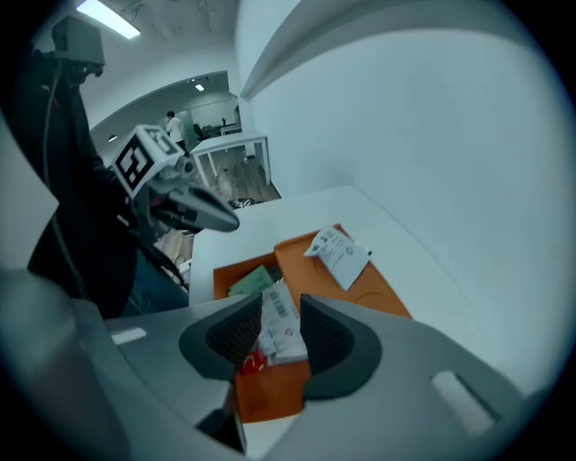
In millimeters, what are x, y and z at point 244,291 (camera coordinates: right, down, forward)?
(-79, 113, 236)

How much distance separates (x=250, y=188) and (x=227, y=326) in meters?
2.237

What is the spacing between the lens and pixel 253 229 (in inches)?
14.48

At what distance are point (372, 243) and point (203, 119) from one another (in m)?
6.412

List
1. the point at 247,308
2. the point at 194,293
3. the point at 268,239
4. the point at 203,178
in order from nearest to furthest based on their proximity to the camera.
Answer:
the point at 247,308 → the point at 194,293 → the point at 268,239 → the point at 203,178

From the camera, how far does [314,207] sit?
16.76 inches

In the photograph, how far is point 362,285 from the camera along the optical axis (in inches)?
7.07

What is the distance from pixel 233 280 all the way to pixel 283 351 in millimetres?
157

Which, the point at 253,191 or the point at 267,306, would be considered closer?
the point at 267,306

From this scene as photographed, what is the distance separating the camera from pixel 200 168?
158.8cm

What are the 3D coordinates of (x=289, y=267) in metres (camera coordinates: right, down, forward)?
(0.002, 0.058, 0.209)

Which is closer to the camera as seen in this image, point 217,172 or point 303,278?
point 303,278

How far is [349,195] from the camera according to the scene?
472 millimetres

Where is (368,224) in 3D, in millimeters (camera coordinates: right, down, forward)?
(236, -18, 370)

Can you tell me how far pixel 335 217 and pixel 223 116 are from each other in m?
6.182

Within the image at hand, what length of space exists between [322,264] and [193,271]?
0.287 metres

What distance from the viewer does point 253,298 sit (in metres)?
0.095

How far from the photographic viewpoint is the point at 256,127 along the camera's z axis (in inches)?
80.45

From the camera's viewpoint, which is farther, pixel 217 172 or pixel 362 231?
pixel 217 172

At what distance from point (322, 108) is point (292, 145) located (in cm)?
46.5

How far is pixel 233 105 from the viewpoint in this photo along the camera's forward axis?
382.6 centimetres

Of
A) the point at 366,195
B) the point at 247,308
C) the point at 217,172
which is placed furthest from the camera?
the point at 217,172

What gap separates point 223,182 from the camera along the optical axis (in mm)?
2322
